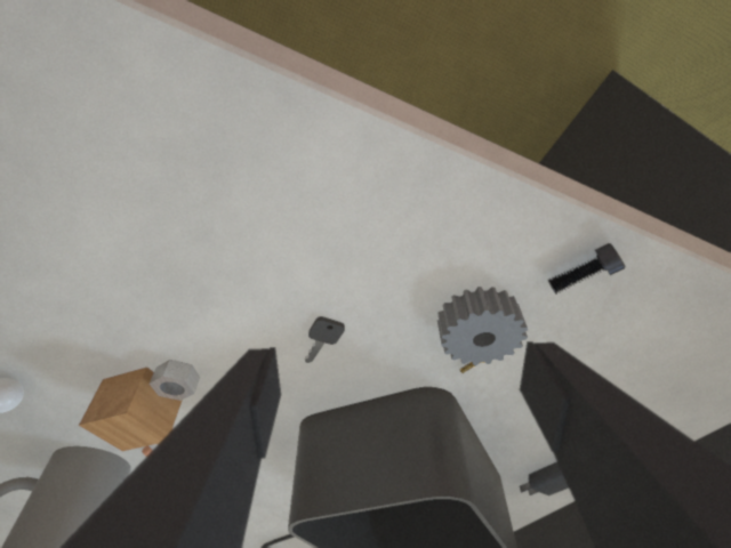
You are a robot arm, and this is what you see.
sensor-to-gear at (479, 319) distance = 235 mm.
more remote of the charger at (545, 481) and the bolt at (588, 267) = The charger.
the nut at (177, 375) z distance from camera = 282 mm.
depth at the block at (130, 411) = 271 mm.
